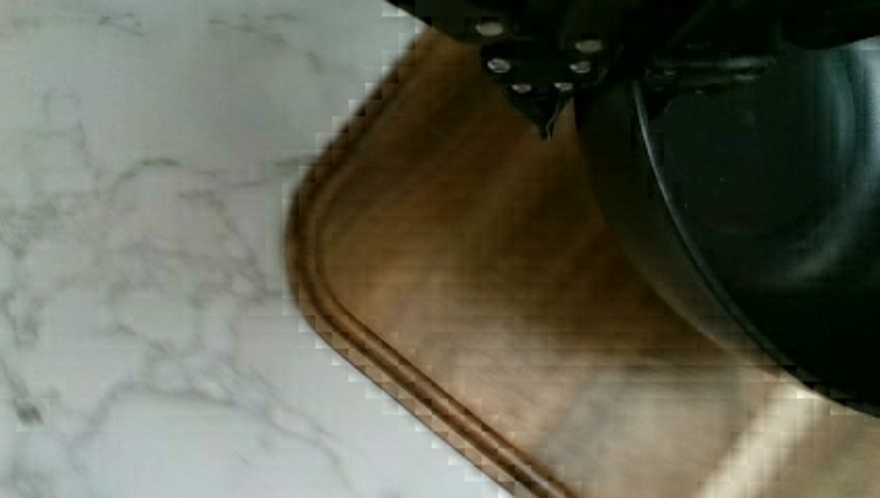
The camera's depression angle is 85°.
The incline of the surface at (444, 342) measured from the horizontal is 0°.
